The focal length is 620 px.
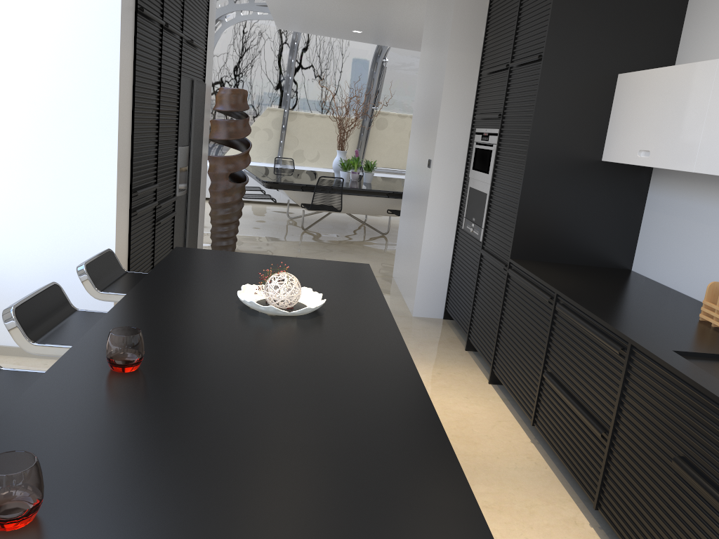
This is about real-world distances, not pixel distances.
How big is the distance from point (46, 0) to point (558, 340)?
10.6ft

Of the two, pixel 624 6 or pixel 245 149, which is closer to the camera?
pixel 624 6

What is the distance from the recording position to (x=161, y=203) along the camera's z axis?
452cm

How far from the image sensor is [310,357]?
1.89 metres

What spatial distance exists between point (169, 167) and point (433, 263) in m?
2.30

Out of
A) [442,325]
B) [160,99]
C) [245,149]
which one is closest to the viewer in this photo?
[160,99]

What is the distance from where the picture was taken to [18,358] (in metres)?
3.70

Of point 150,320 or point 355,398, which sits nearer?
point 355,398

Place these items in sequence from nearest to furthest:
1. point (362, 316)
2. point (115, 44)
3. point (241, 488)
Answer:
point (241, 488) < point (362, 316) < point (115, 44)

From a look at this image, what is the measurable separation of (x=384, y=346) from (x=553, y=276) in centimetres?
178

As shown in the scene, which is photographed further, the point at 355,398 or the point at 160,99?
the point at 160,99

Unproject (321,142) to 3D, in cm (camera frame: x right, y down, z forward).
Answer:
(-73, -243, 1189)

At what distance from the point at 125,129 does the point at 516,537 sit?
2963 mm

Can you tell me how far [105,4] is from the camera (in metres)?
3.34

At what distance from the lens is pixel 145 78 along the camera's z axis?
12.8ft

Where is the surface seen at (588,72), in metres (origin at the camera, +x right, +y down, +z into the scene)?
(1.37, -1.17, 3.71)

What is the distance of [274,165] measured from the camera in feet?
35.3

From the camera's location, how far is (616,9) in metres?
3.64

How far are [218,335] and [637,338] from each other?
64.7 inches

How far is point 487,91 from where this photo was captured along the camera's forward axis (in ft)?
15.6

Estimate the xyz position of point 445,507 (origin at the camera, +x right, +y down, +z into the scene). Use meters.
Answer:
(0.17, 0.46, 1.20)

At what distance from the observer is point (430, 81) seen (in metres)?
5.65

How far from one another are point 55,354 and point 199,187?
13.5ft
